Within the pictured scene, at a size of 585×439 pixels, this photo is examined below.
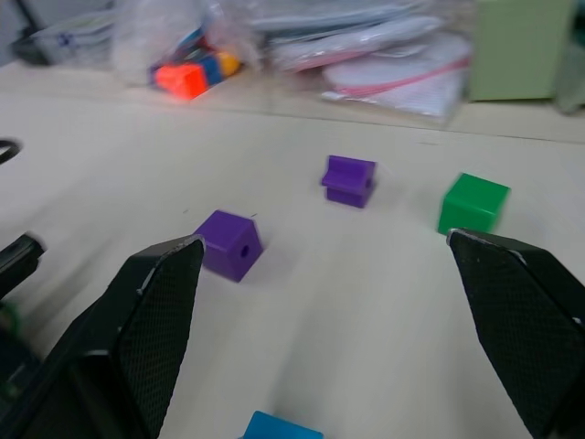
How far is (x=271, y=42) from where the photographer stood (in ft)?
1.256

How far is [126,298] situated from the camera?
6.3 cm

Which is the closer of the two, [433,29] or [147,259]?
[147,259]

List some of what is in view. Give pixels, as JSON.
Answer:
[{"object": "blue block", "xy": [280, 428]}]

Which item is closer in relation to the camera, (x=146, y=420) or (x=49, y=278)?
(x=146, y=420)

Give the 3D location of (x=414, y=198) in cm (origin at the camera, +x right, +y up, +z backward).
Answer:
(8.3, 1.2, -24.3)

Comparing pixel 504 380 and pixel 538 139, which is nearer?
pixel 504 380

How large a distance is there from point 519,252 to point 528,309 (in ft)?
0.037

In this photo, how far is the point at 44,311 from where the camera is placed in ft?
0.721

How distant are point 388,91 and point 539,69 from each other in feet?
0.388

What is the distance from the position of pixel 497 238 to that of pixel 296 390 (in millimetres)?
118

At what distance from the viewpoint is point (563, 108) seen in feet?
0.921

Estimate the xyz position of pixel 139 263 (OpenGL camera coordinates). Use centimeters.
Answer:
(-3.1, -1.0, -7.2)

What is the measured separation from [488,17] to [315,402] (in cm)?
29.6

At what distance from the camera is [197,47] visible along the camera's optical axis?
1.400ft

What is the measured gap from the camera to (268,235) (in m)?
0.240

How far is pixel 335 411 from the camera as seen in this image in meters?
0.155

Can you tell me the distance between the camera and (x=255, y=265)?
22.2 cm
